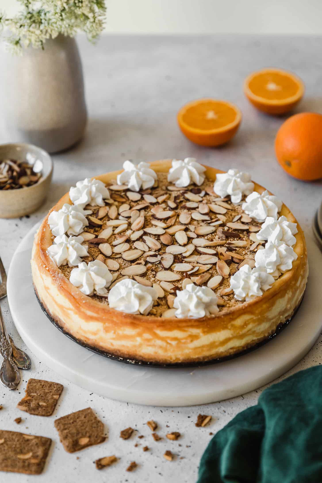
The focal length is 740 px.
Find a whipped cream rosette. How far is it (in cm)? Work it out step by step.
Location: (132, 297)
Endpoints: (108, 294), (155, 300)
Apparent span = √((155 - 108)² + (300 - 294)²) = 47 px
Physical span ≈ 4.0 cm
Depth = focal length × physical span / apparent span = 740 × 4.0 / 47 = 63.0 cm
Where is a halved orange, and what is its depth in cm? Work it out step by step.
Location: (209, 121)
Endpoints: (177, 121), (240, 121)
Apparent span = 240 - 177 = 63 px
Physical span ≈ 7.6 cm
Depth = focal length × physical span / apparent span = 740 × 7.6 / 63 = 89.3 cm
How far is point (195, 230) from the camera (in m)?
0.710
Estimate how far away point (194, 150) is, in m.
0.919
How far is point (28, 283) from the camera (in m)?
0.711
